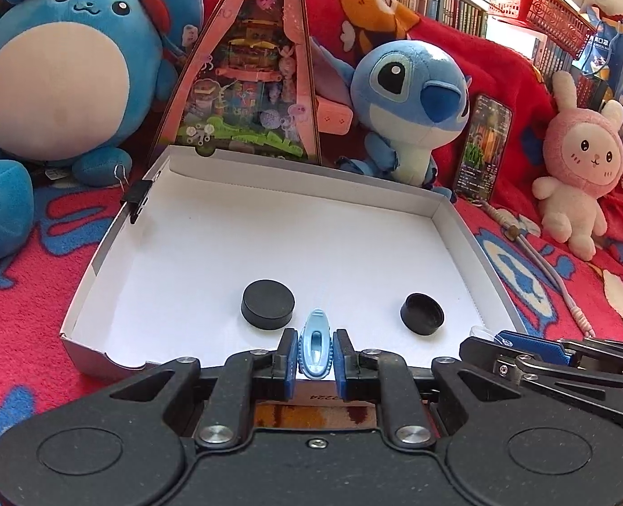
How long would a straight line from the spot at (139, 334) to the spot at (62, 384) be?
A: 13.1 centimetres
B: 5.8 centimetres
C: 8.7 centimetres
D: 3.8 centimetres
B
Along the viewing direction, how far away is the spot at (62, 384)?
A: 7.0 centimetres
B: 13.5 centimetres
B
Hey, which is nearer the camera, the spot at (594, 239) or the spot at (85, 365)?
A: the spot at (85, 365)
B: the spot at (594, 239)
A
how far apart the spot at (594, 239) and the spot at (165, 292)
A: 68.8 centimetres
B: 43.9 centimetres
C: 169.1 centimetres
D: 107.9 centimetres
A
